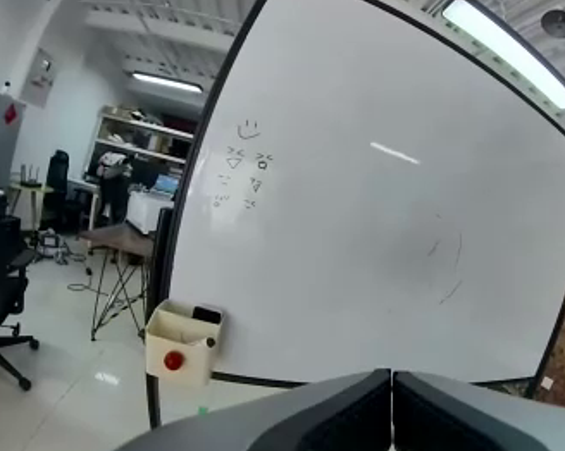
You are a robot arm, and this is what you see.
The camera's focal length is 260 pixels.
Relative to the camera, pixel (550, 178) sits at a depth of 48.5 centimeters.
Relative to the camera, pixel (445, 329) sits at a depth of 52.4 centimeters.
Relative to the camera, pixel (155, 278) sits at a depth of 52.2 centimeters.
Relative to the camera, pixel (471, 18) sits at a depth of 92.7 centimeters.
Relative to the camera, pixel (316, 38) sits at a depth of 48.0 centimeters.
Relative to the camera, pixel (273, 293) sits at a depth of 52.0 centimeters.
